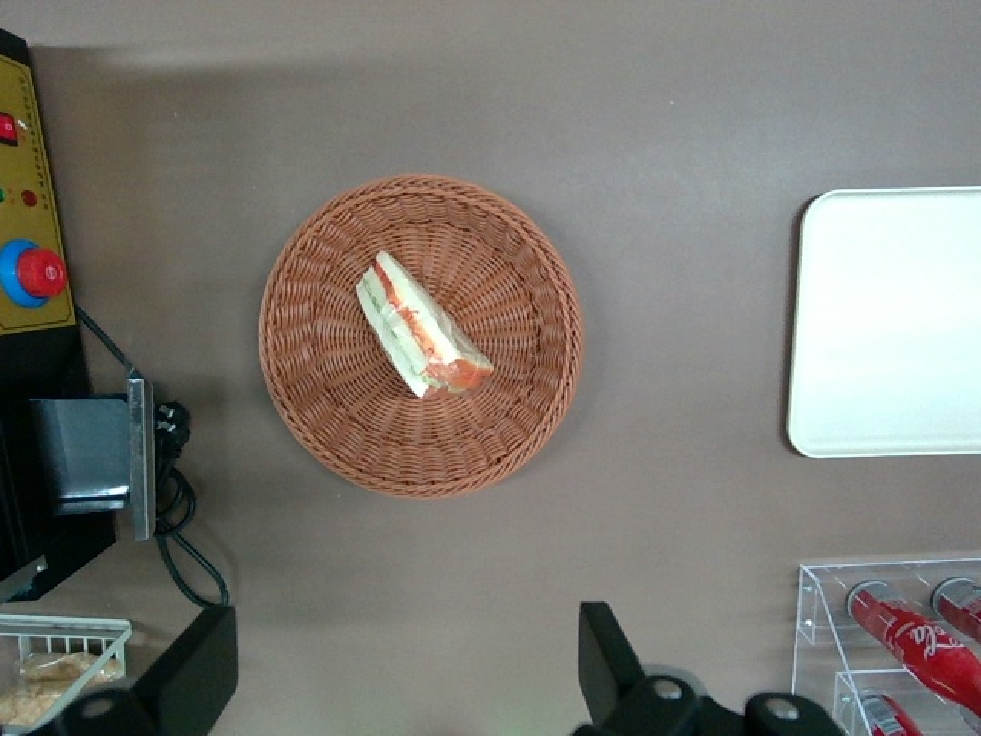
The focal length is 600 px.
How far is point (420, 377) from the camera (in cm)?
47.2
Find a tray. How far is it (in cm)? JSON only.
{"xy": [897, 322], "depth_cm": 58.8}
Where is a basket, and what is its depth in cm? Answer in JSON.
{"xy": [324, 405], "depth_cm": 57.9}
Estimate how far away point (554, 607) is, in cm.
64.7
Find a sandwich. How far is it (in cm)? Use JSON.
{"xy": [422, 325], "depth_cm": 48.7}
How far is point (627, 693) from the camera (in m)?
0.11
